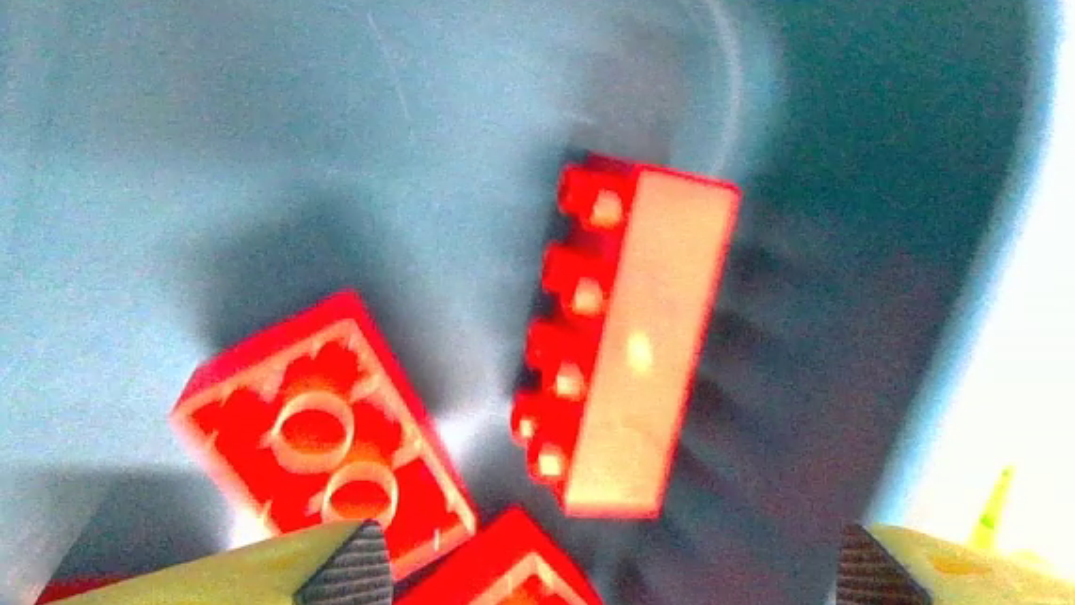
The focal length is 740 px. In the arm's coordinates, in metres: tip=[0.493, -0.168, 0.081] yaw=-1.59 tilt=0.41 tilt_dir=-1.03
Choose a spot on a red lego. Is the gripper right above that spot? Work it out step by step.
Red lego: pixel (633, 274)
Going straight down, the gripper lands at: (502, 374)
Offset right in the picture ≈ 0.017 m
Offset up in the picture ≈ 0.027 m
Picture right, in the arm's axes = (cos(yaw), sin(yaw)) = (cos(-1.59), sin(-1.59)) = (-0.019, -1.000)
Picture up, in the arm's axes = (-sin(yaw), cos(yaw)) = (1.000, -0.019)
Move = offset right × picture right + offset up × picture up = 0.017 × (-0.019, -1.000) + 0.027 × (1.000, -0.019) = (0.027, -0.018) m
New position = tip + move = (0.493, -0.168) + (0.027, -0.018) = (0.520, -0.186) m
Length of the move = √(0.027² + (-0.018)²) = 0.032 m
Lined up (within 0.02 m)? 0.032 ≥ 0.02, so no
